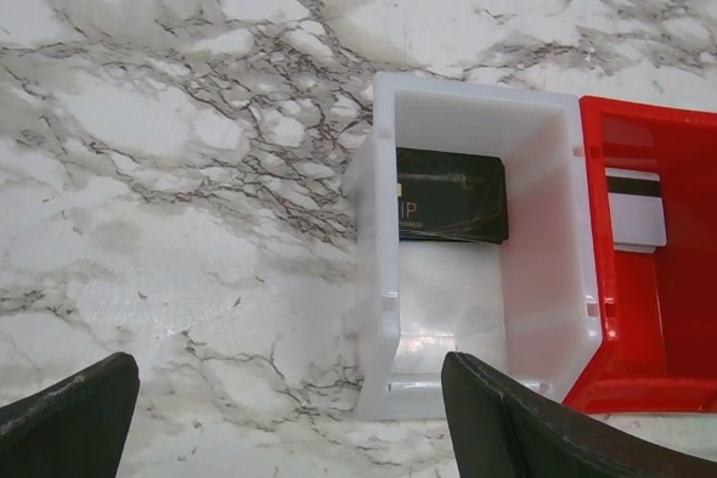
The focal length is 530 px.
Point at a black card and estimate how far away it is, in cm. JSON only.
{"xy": [450, 183], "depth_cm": 33.8}
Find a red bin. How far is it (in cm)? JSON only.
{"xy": [693, 309], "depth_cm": 34.3}
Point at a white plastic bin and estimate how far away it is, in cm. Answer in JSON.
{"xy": [489, 301], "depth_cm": 34.7}
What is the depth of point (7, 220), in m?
0.302
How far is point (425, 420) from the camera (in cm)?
32.7
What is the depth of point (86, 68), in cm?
32.7
